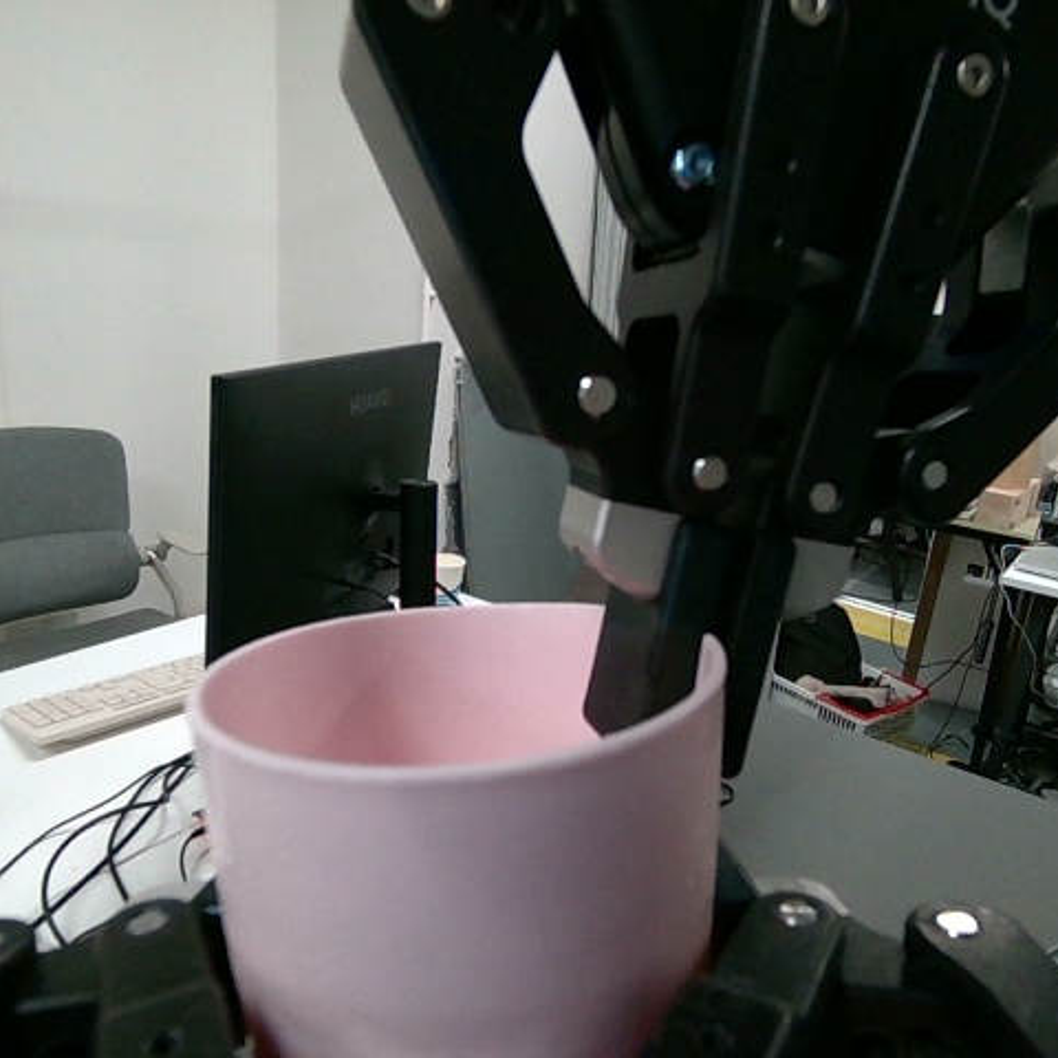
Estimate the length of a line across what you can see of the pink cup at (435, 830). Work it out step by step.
Physical size ≈ 5.9 cm
Endpoints: (212, 830), (717, 830)
Apparent size = 717 − 212 = 505 px
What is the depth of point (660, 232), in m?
0.120
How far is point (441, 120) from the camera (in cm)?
10.2
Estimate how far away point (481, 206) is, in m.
0.107
